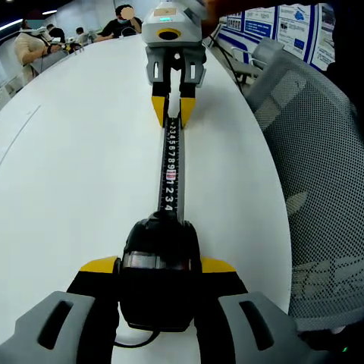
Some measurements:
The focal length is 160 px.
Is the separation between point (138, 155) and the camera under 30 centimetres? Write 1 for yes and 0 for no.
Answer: 1
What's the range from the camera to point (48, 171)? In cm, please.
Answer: The depth is 19.9 centimetres.
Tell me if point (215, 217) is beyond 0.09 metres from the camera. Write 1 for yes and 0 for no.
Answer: 1
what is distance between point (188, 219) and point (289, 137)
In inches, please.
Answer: I get 8.6 inches.
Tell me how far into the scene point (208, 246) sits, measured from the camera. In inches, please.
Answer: Roughly 6.4 inches from the viewpoint.
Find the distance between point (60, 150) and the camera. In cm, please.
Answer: About 22.1 centimetres from the camera.
